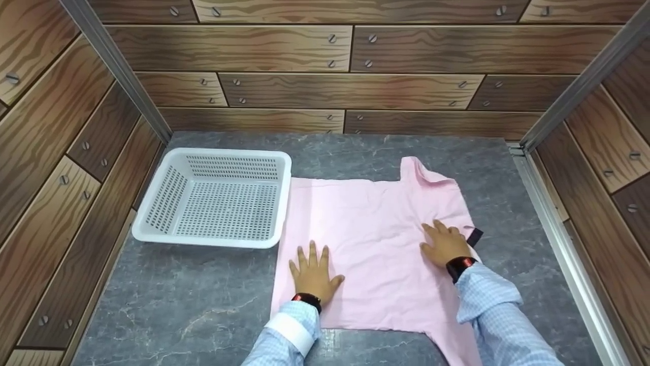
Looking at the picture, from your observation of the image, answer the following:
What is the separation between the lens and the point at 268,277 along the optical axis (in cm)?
67.0

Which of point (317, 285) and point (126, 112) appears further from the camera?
point (126, 112)

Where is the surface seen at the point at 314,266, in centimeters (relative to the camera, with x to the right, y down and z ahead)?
(0.0, 20.7, 64.1)

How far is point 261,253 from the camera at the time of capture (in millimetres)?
703

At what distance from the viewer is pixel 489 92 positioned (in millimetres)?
759

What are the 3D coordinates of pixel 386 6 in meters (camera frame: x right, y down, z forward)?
(0.154, -0.363, 0.587)

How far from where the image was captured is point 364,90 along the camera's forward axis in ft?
2.535

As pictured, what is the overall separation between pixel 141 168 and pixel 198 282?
0.413 meters

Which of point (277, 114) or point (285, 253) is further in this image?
point (277, 114)

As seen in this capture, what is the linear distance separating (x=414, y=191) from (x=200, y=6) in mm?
698

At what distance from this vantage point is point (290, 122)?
88.5 cm

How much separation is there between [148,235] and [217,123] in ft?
1.384

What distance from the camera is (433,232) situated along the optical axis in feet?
2.226

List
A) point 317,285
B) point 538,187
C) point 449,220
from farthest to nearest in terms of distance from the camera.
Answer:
point 538,187 > point 449,220 > point 317,285

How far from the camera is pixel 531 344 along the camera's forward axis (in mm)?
392

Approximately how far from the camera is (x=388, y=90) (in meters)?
0.768

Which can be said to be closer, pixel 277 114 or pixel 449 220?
pixel 449 220

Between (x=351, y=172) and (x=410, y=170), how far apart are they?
173 mm

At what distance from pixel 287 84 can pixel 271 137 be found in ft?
0.669

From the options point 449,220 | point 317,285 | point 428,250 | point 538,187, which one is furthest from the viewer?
point 538,187

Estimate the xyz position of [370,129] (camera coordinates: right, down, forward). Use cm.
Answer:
(18.2, -15.4, 89.3)

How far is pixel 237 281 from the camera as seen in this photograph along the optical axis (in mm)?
667

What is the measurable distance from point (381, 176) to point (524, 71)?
0.440 meters
